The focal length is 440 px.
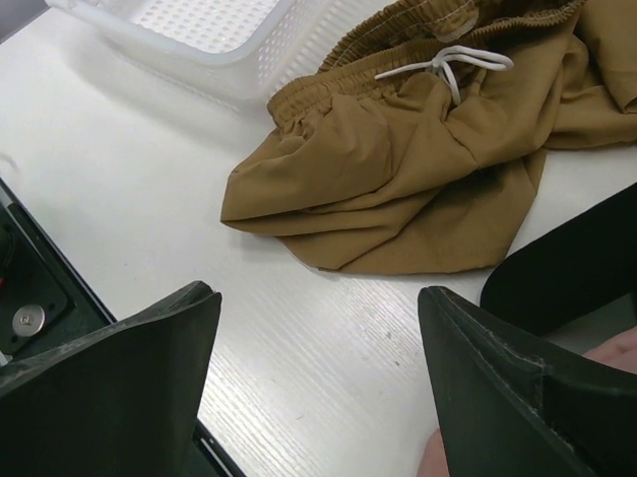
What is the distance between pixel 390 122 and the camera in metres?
0.387

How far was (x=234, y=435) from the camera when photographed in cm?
35.1

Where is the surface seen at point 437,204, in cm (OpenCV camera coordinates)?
(10.4, -3.0, 38.2)

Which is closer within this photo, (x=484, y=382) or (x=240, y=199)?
(x=484, y=382)

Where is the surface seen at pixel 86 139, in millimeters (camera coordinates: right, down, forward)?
(-243, -104, 460)

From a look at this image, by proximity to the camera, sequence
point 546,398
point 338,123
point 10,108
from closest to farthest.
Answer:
point 546,398 < point 338,123 < point 10,108

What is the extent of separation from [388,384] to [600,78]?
1.103ft

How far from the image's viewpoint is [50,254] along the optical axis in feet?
1.355

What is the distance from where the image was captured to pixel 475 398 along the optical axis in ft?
0.314

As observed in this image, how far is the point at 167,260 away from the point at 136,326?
1.064 feet

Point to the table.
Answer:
(150, 200)

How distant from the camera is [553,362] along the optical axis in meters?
0.078

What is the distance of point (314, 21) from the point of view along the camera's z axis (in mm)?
440

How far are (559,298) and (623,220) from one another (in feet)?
0.254

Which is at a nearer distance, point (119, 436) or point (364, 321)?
point (119, 436)

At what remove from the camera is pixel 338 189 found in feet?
1.113

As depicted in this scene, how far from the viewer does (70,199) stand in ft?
1.439

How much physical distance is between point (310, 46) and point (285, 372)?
0.319 meters
